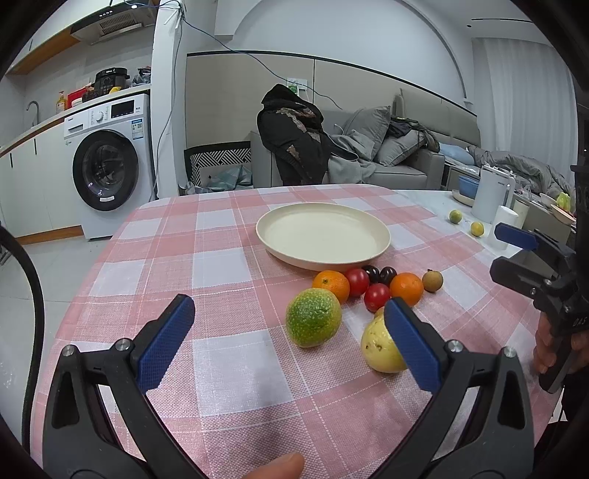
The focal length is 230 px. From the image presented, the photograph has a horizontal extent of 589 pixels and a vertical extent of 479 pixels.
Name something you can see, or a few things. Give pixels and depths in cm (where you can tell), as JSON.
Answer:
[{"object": "white jug", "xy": [491, 197]}, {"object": "yellow pear-like fruit", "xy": [379, 350], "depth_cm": 14.3}, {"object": "cream plate", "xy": [383, 240], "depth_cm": 31.1}, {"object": "pink checked tablecloth", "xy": [221, 258], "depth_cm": 30.4}, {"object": "green citrus", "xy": [313, 322], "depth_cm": 16.8}]

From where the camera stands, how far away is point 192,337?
0.19 meters

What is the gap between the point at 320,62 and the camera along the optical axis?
1.54m

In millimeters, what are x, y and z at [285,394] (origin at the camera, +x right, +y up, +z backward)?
(-3, -127, -144)

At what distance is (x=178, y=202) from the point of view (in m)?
0.49

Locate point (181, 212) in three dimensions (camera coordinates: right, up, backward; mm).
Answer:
(-228, 40, -442)

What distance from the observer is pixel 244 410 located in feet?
0.42

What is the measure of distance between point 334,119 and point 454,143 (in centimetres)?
179.9

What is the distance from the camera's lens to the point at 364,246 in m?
0.33

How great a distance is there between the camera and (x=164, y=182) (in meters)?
1.19

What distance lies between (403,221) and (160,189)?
50.84 inches

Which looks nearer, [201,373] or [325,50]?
[201,373]

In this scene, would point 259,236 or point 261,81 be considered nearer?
point 259,236

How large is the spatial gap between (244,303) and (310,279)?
8.6 cm

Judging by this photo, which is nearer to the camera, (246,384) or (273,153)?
(246,384)

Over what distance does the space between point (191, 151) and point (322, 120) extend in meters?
1.01

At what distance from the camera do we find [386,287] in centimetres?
22.1

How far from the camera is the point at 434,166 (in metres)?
1.41
